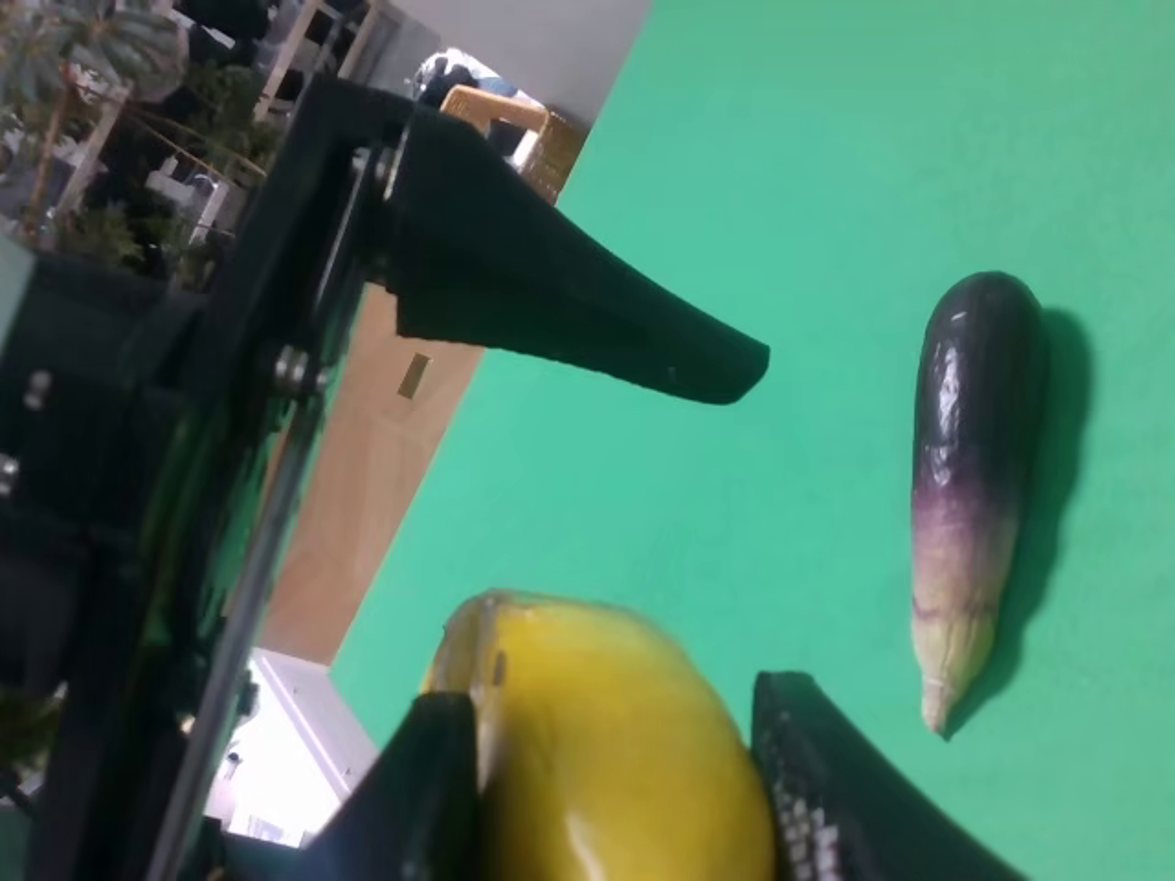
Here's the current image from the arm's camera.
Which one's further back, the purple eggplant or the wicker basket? the wicker basket
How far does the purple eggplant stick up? 40 mm
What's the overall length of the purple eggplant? 157 mm
